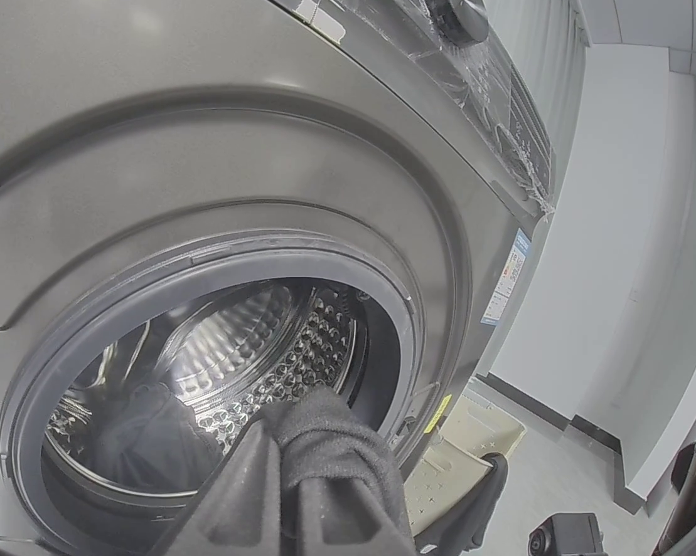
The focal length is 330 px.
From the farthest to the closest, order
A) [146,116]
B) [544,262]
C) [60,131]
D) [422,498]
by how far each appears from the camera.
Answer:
[544,262] > [422,498] > [146,116] > [60,131]

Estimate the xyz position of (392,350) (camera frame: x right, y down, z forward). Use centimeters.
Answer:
(3.9, 6.2, 28.3)

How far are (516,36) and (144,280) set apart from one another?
1765 millimetres

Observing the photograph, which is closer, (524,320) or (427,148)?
(427,148)

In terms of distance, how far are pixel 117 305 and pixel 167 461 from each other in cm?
27.5

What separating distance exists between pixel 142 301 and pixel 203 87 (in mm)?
92

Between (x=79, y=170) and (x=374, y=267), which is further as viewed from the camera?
(x=374, y=267)

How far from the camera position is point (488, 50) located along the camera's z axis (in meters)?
0.208

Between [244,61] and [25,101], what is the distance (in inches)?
3.28

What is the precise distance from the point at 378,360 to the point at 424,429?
136 millimetres

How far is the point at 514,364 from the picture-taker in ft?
7.405

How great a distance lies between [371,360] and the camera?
323mm

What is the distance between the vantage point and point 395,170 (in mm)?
193

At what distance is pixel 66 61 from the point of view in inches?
2.68

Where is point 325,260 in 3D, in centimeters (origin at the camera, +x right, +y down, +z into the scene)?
(-1.2, -1.0, 17.9)

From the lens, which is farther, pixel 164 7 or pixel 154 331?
pixel 154 331

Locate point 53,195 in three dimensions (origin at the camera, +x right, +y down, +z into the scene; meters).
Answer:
(-0.106, -0.029, 0.086)

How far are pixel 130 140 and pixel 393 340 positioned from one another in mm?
235

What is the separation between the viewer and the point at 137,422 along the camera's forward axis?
0.331 m

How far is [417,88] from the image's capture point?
0.553 feet

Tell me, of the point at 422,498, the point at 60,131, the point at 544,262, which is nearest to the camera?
the point at 60,131

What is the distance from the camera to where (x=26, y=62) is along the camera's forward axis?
0.059 metres

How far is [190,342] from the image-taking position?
0.448 m
